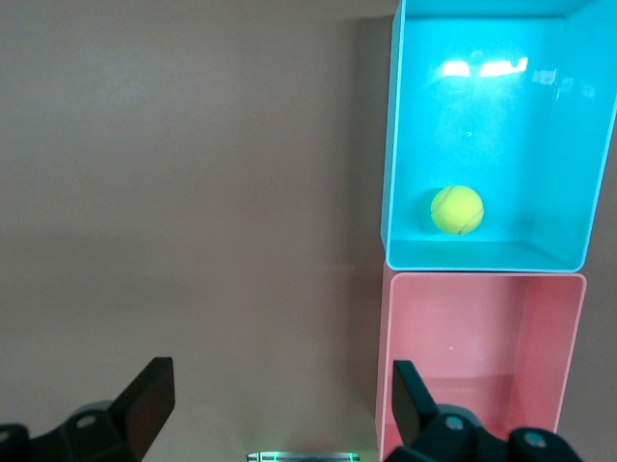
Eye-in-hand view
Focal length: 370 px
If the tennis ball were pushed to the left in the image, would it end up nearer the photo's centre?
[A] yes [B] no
A
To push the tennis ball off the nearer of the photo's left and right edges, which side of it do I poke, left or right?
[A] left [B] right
A
